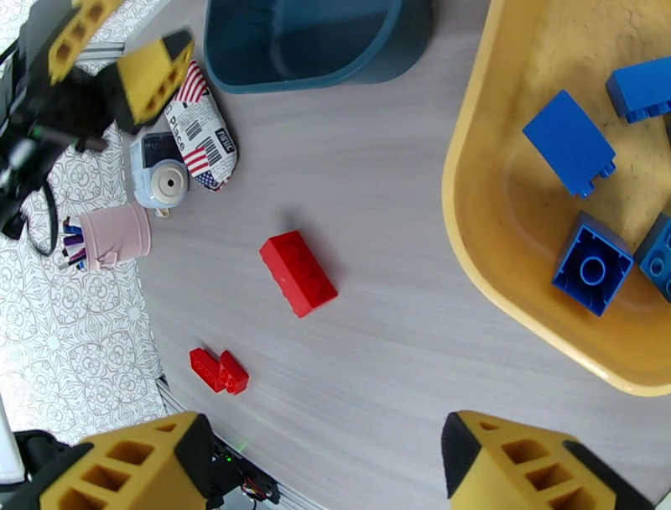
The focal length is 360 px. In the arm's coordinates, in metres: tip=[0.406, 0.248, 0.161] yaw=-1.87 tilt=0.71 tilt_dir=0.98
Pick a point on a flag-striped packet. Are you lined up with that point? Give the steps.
Flag-striped packet: pixel (201, 127)
Going straight down, the gripper lands at: (491, 283)
Error right in the image ≈ -0.257 m
Error up in the image ≈ 0.106 m
Image right, in the arm's axes = (cos(yaw), sin(yaw)) = (cos(-1.87), sin(-1.87)) = (-0.295, -0.956)
Image up, in the arm's axes = (-sin(yaw), cos(yaw)) = (0.956, -0.295)
Move = error right * image right + error up * image up = -0.257 * (-0.295, -0.956) + 0.106 * (0.956, -0.295) = (0.177, 0.214) m
Target = tip + move = (0.406, 0.248) + (0.177, 0.214) = (0.583, 0.462) m
Length of the move = sqrt(0.177^2 + 0.214^2) = 0.278 m
Lined up (within 0.02 m)? 0.278 >= 0.02, so no
